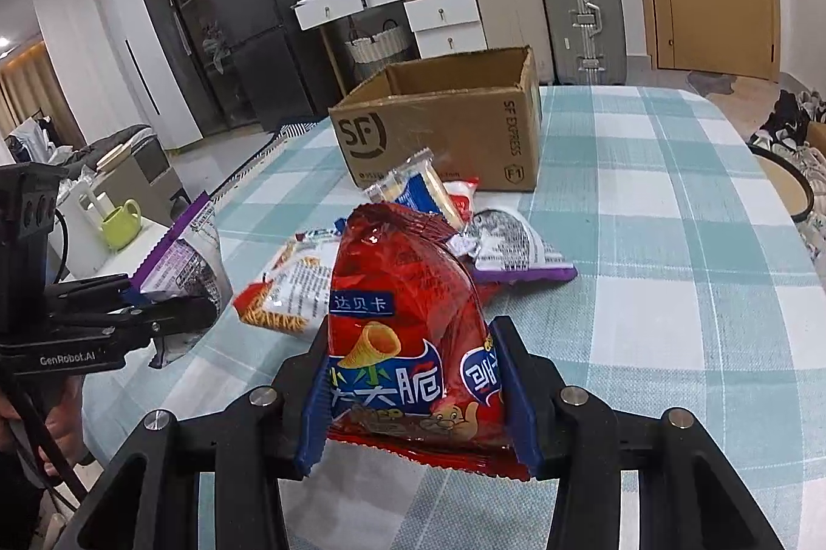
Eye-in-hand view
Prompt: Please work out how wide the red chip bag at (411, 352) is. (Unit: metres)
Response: Around 0.043 m across.

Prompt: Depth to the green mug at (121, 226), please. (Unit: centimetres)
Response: Somewhere near 77.1 cm.

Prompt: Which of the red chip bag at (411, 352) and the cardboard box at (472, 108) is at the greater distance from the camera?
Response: The cardboard box is further away.

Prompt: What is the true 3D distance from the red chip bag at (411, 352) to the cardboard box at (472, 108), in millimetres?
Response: Best guess: 263 mm.

